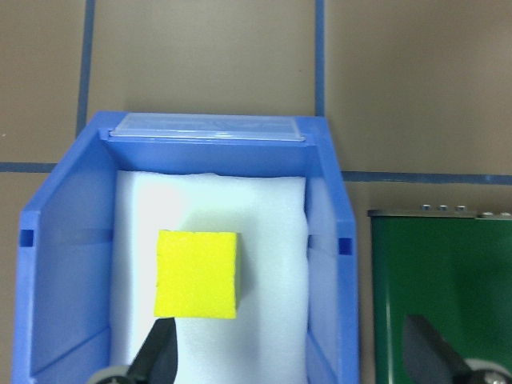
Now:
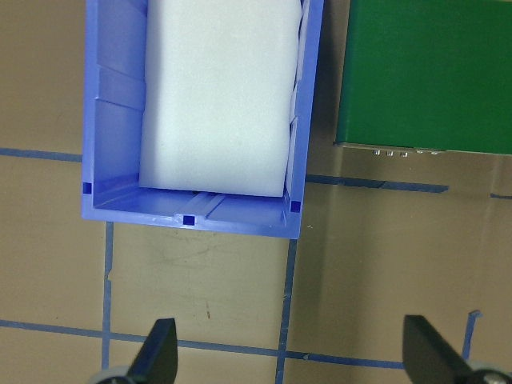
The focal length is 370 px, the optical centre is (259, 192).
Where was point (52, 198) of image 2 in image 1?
out of view
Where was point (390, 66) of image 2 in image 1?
[435, 311]
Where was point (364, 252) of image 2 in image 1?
out of view
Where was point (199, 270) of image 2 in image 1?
out of view
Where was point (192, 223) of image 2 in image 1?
out of view
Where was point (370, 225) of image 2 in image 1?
out of view
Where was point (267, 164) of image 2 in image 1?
out of view
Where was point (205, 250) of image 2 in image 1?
out of view
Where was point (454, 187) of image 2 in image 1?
out of view
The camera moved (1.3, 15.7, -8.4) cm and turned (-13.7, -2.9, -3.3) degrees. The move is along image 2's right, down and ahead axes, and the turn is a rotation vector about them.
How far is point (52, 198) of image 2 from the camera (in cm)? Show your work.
Match in image 1: out of view, so can't triangulate
Depth ~ 49.4 cm
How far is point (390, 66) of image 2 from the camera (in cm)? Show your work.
Match in image 1: (435, 311)
Lens distortion: small
With the camera's turn undone = (435, 311) rotated by (13.7, 2.9, 3.3) degrees = (445, 230)
Parallax in y = 230 - 66 = 164 px
Pixels from centre = 230 - 192 = 38 px
Depth = (focal length * move down - pixels from centre * move ahead) / parallax = (370 * 15.7 - 38 * (-8.4)) / 164 = (5809 - (-319.2)) / 164 = 6128.2 / 164 = 37.4 cm
